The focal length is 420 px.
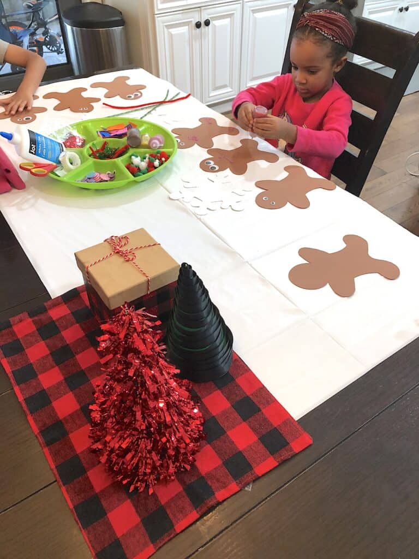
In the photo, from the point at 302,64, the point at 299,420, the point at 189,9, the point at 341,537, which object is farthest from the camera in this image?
the point at 189,9

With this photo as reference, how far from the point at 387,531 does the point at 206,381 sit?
284 mm

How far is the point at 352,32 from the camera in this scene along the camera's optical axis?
1.11 m

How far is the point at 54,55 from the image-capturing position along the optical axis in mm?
2852

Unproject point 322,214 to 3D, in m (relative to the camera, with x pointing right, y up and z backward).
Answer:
(0.25, 0.14, -0.92)

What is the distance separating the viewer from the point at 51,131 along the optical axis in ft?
3.62

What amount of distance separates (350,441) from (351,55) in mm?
3204

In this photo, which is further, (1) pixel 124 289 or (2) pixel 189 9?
(2) pixel 189 9

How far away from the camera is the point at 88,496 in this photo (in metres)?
0.50

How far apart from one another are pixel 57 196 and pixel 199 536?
765 millimetres

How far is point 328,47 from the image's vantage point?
109 centimetres

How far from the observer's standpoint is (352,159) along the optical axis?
127 cm

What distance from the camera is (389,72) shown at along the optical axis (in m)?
3.38

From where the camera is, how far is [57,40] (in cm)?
281

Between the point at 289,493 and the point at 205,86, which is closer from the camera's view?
the point at 289,493

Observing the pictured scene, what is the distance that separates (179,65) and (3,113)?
1.61 meters

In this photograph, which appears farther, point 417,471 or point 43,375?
point 43,375

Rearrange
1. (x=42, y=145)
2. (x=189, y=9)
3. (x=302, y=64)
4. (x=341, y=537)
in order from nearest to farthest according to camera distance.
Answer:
(x=341, y=537)
(x=42, y=145)
(x=302, y=64)
(x=189, y=9)

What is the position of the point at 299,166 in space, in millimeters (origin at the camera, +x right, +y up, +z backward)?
(225, 284, -1058)

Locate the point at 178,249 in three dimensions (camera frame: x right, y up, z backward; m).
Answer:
(-0.06, 0.06, -0.83)

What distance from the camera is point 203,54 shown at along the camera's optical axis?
2.63 m

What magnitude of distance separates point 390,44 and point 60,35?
2476mm

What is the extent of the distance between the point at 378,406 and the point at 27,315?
561mm
